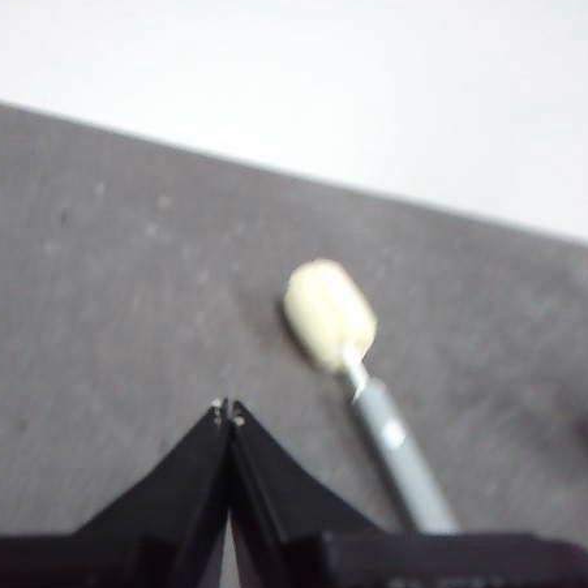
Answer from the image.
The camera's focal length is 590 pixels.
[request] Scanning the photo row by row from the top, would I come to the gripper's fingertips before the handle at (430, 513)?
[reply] Yes.
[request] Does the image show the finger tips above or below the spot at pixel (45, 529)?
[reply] Above.
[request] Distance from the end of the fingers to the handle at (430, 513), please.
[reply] Roughly 22.6 centimeters.
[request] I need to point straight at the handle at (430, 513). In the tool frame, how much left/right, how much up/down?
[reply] 10.7 centimeters right, then 14.2 centimeters down.
